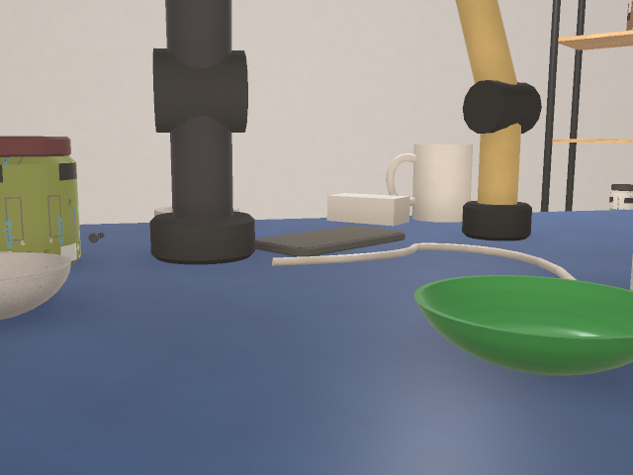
Estimate the distance between the camera and the mug near (437, 181). [cm] Its depth is about 77.1 centimeters.
What is the depth value of the jar near (18, 196) in cm? Maybe 44.4 centimeters.
Camera distance of the phone near (327, 240) in cm? I'd say 57.3 centimeters.
If you stretched a string from the jar near (18, 196) straight to the bowl near (547, 317), how long would it be in cm? Just about 35.9 centimeters.
From where this photo was taken, how far away is the bowl near (547, 317) in cm? That's 32.6 centimeters.
